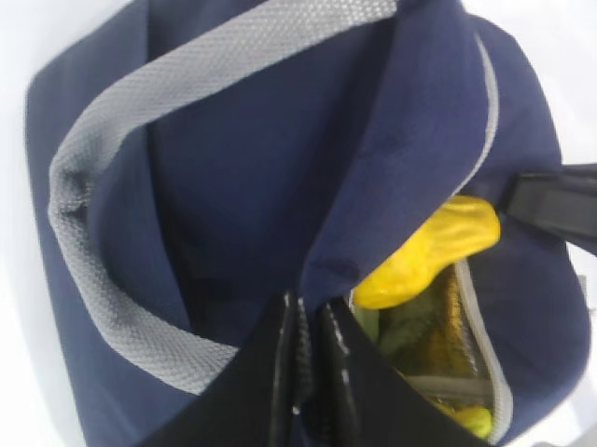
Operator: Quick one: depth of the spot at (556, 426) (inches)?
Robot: Roughly 19.8 in from the viewpoint.
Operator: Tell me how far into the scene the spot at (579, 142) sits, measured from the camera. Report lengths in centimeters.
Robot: The spot at (579, 142) sits about 64.3 cm away.
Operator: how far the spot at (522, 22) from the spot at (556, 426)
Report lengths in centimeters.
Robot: Looks like 48.7 cm.
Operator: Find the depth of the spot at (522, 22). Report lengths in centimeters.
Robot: It's about 59.6 cm away.
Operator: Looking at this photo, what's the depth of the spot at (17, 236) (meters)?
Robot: I'd say 0.247 m.
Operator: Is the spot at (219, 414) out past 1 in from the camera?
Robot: yes
